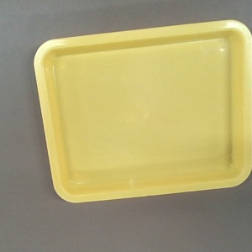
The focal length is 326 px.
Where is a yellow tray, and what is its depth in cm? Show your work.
Position in the image: (144, 33)
Opposite edges: (141, 29), (158, 195)
Size in the image = sqrt((158 - 141)^2 + (195 - 29)^2) = 167 px
Real size ≈ 26.8 cm
Depth = focal length * real size / size in the image = 326 * 26.8 / 167 = 52.3 cm
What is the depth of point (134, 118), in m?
0.545
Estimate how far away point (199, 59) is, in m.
0.520
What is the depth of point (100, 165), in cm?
56.7
